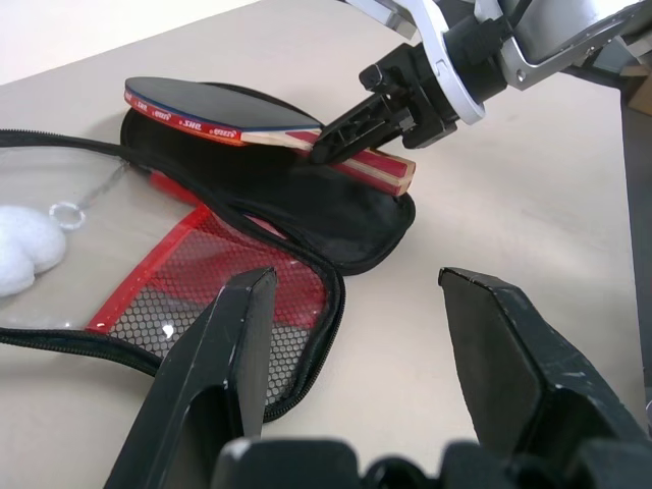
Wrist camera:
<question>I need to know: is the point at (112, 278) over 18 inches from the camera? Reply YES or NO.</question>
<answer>NO</answer>
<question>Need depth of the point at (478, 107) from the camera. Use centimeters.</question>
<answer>~23.1 centimeters</answer>
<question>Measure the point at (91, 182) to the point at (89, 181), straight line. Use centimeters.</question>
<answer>~0.2 centimeters</answer>
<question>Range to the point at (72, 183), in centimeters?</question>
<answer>~28.6 centimeters</answer>
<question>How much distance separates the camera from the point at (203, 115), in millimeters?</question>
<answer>~264 millimeters</answer>
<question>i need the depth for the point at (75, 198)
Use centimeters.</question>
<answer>~27.8 centimeters</answer>
